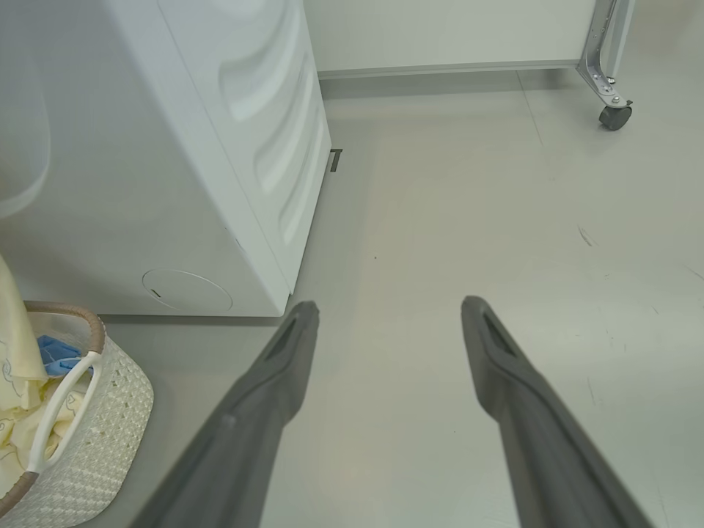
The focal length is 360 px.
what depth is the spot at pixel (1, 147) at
13.9 inches.
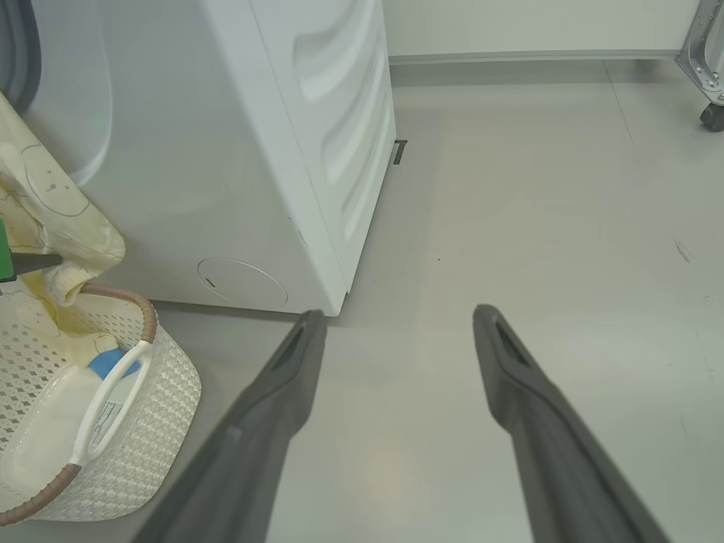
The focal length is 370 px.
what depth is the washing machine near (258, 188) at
12.9 inches.
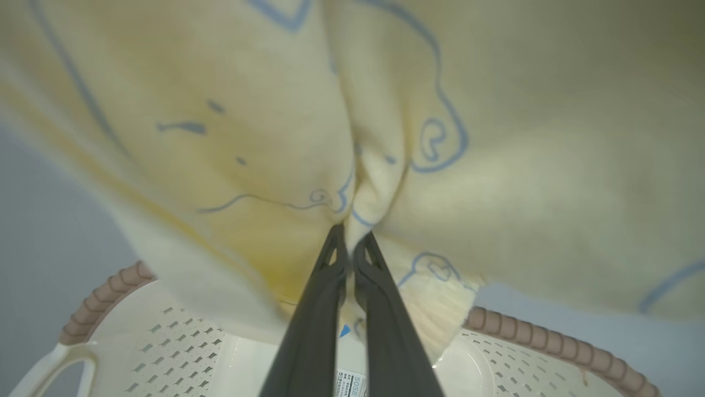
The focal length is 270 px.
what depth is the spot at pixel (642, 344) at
9.9 inches.
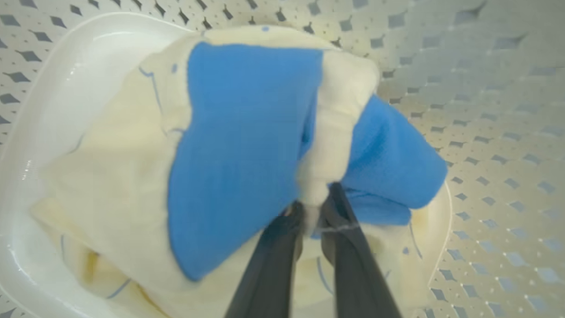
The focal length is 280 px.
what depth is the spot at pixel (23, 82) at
6.9 inches.
